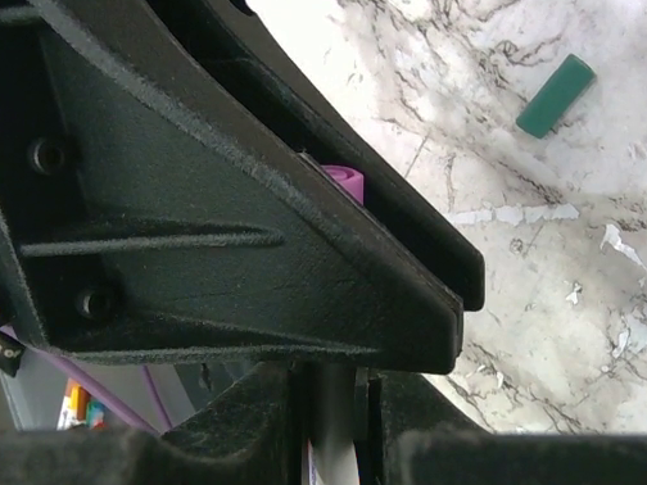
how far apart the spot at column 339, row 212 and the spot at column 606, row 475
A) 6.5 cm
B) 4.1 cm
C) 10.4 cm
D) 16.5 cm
A
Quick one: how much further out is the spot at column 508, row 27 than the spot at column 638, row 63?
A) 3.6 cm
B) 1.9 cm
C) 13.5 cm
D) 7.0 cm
A
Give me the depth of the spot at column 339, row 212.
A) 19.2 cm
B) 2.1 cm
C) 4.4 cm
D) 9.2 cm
D
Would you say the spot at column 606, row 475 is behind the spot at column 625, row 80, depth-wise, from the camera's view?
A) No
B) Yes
A
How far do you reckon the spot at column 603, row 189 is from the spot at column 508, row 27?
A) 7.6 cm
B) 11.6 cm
A
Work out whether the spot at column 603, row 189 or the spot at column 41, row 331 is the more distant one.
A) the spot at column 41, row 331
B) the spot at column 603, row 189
B
